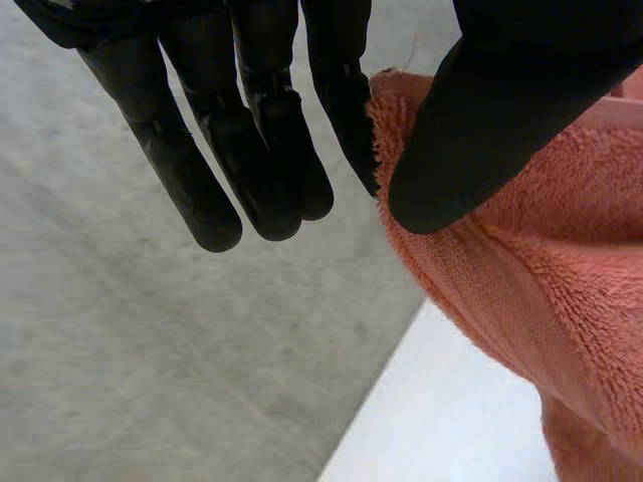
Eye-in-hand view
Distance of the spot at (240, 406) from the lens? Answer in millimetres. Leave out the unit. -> 563
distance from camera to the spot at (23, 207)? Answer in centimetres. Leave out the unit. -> 52.6
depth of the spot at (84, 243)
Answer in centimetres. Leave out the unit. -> 54.3
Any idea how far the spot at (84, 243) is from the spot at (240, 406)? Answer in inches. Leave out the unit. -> 12.4
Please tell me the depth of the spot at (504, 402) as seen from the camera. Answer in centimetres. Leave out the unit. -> 39.6
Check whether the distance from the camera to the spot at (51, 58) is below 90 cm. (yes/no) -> yes
